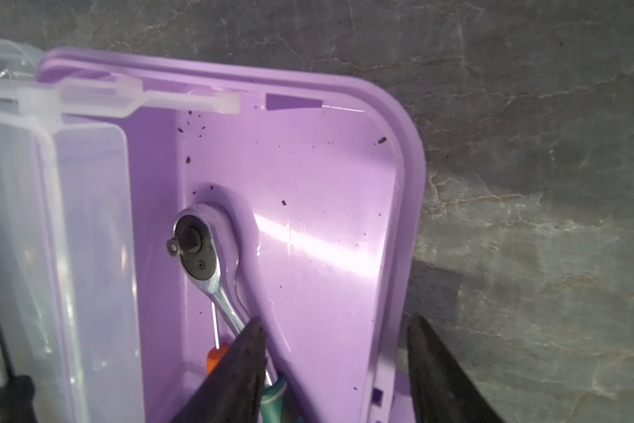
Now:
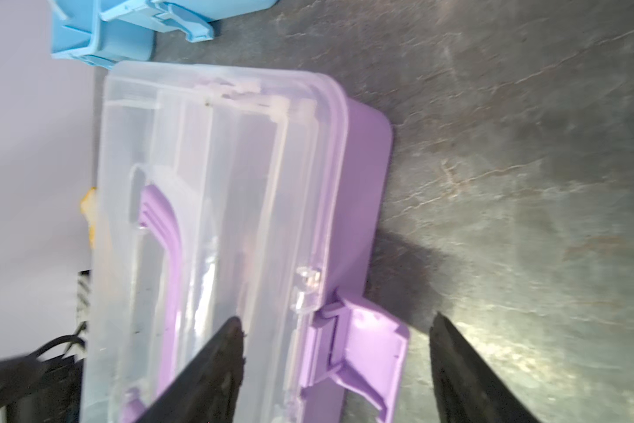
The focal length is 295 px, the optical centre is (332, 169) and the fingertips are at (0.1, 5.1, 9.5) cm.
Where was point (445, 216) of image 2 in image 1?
[424, 236]
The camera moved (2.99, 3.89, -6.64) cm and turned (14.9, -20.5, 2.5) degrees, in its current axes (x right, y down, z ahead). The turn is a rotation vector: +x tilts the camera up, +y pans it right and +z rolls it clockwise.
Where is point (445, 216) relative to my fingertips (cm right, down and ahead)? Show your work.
Same point in image 1: (424, 236)
Lens distortion: small
Without the rotation = (424, 236) rotated by (-14.9, 20.5, -2.5) degrees = (589, 343)
Shift in x = 589 − 445 = 144 px
Pixels from centre = 589 − 332 = 257 px
Depth = (focal length × move right − pixels from centre × move ahead) ÷ shift = (295 × 2.99 − 257 × (-6.64)) ÷ 144 = (882.05 − (-1706.48)) ÷ 144 = 2588.53 ÷ 144 = 18.0 cm
Right of the camera ≈ 6.9 cm
Down from the camera ≈ 2.7 cm
From the fingertips = (right, down, depth) − fingertips = (6.9, 2.7, 18.0) − (0.1, 5.1, 9.5) = (6.8, -2.4, 8.5) cm
If I closed now, would that point be between the fingertips? no
